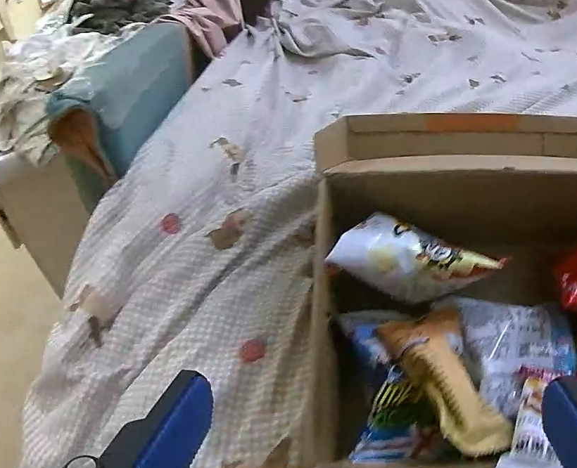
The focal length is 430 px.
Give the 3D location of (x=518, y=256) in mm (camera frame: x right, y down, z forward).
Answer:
(190, 18, 324)

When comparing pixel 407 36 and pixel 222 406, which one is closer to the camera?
pixel 222 406

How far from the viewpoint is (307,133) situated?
63.7cm

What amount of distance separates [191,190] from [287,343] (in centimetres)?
22.6

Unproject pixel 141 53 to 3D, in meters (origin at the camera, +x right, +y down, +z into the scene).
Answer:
(-0.225, -0.261, 0.573)

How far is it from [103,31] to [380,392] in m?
0.841

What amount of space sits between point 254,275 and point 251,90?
0.390 metres

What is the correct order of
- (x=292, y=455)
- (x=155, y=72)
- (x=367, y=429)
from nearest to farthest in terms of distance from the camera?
(x=367, y=429) → (x=292, y=455) → (x=155, y=72)

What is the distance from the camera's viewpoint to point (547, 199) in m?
0.270

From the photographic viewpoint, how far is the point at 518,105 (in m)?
0.592

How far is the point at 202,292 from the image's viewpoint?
409 mm

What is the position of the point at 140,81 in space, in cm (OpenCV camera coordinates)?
(-21.2, -20.8, 55.3)

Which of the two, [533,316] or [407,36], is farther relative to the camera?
[407,36]

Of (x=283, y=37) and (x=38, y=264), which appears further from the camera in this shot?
(x=283, y=37)

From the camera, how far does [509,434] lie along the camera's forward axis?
0.646 feet

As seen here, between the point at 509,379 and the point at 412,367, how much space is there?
66 millimetres

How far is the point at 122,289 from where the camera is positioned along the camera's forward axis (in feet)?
1.342

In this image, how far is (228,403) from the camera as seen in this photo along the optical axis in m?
0.320

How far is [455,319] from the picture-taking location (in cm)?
26.1

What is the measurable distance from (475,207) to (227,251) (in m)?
0.244

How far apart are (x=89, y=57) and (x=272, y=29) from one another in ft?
1.686

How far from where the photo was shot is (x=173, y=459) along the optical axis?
89mm

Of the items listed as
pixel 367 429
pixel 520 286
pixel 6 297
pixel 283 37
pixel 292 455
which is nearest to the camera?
pixel 367 429
